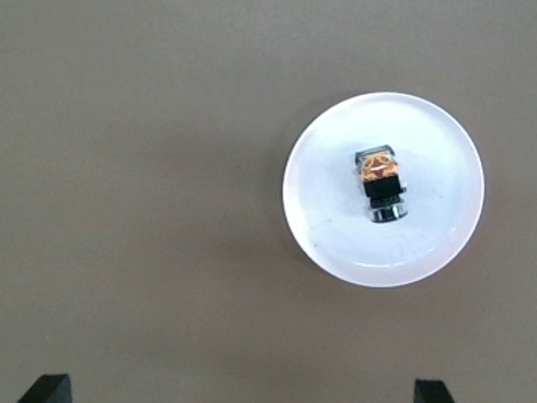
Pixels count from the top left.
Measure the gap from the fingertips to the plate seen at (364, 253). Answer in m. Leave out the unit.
0.415
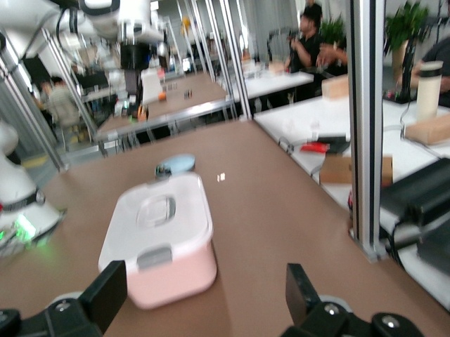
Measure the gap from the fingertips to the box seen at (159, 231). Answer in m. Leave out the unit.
0.435
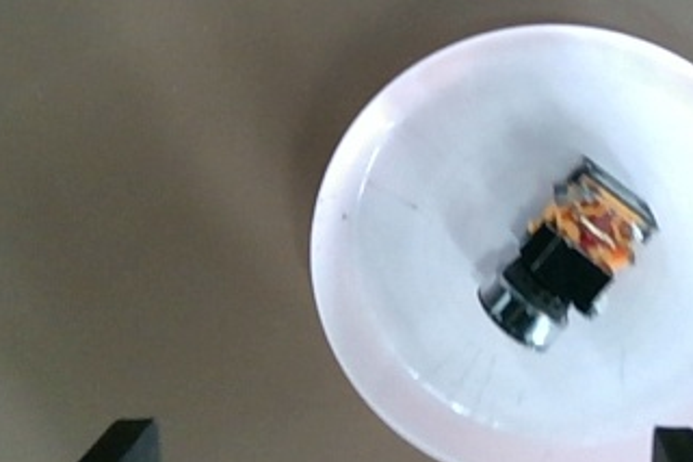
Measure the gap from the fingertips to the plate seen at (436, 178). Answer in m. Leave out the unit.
0.172
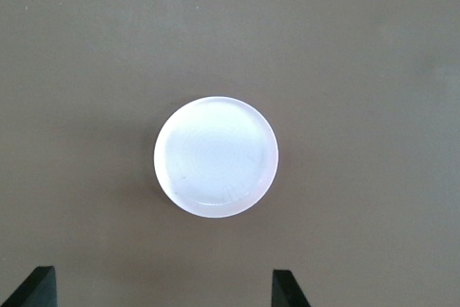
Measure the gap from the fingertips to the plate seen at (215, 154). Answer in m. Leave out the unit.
0.407
